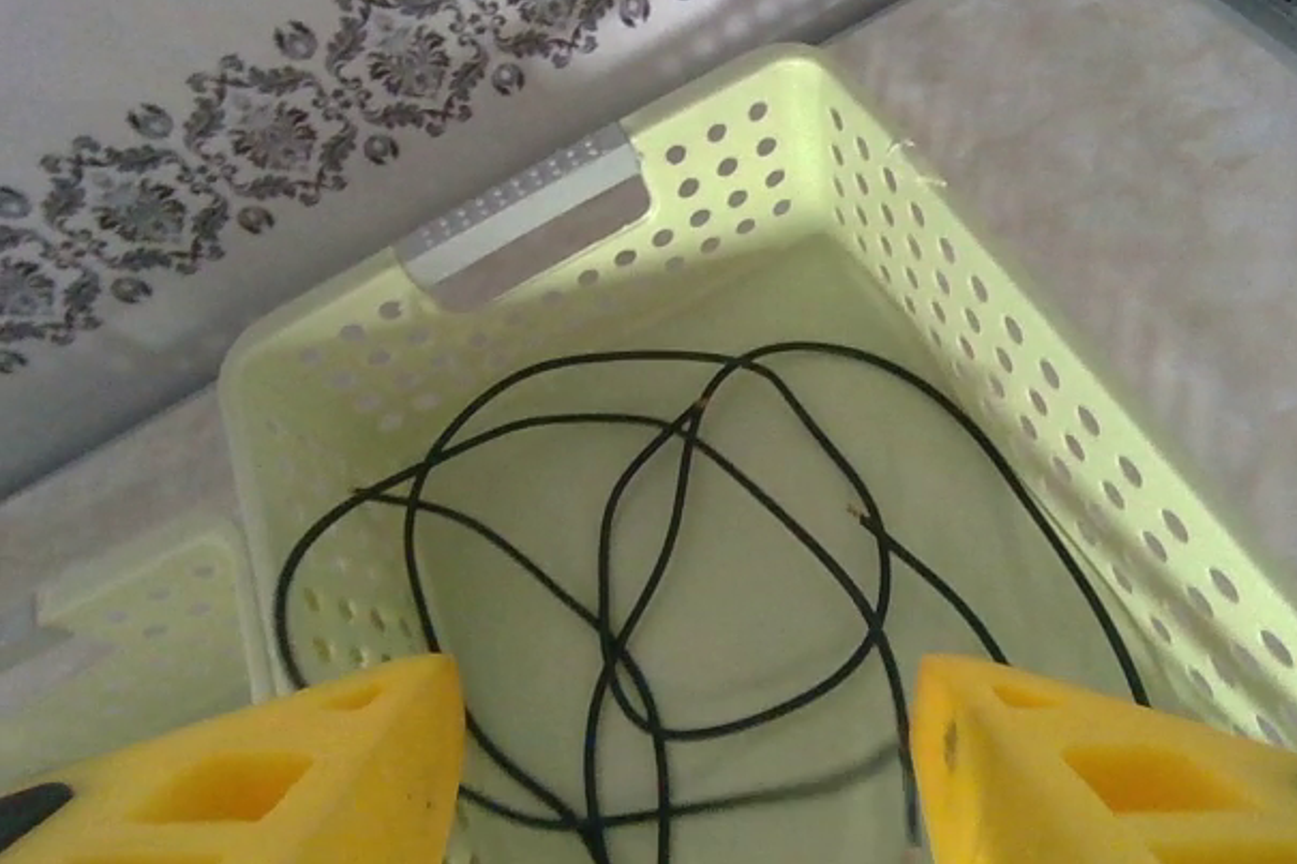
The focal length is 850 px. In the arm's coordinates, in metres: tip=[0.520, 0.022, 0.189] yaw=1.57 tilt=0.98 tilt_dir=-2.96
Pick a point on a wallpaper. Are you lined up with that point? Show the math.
Wallpaper: at (269, 61)
Spot straight below the gripper: (843, 785)
Offset right in the picture ≈ -0.171 m
Offset up in the picture ≈ 0.232 m
Picture right, in the arm's axes = (cos(yaw), sin(yaw)) = (cos(1.57), sin(1.57)) = (0.001, 1.000)
Picture up, in the arm's axes = (-sin(yaw), cos(yaw)) = (-1.000, 0.001)
Move = offset right × picture right + offset up × picture up = -0.171 × (0.001, 1.000) + 0.232 × (-1.000, 0.001) = (-0.232, -0.171) m
Target = tip + move = (0.520, 0.022) + (-0.232, -0.171) = (0.288, -0.149) m
Length of the move = √((-0.232)² + (-0.171)²) = 0.288 m
Lined up (within 0.02 m)? 0.288 ≥ 0.02, so no
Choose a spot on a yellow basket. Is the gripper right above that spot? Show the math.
Yellow basket: at (798, 221)
Spot straight below the gripper: (843, 785)
Offset right in the picture ≈ 0.004 m
Offset up in the picture ≈ 0.188 m
Picture right, in the arm's axes = (cos(yaw), sin(yaw)) = (cos(1.57), sin(1.57)) = (0.001, 1.000)
Picture up, in the arm's axes = (-sin(yaw), cos(yaw)) = (-1.000, 0.001)
Move = offset right × picture right + offset up × picture up = 0.004 × (0.001, 1.000) + 0.188 × (-1.000, 0.001) = (-0.188, 0.004) m
Target = tip + move = (0.520, 0.022) + (-0.188, 0.004) = (0.332, 0.026) m
Length of the move = √((-0.188)² + 0.004²) = 0.188 m
Lined up (within 0.02 m)? 0.188 ≥ 0.02, so no
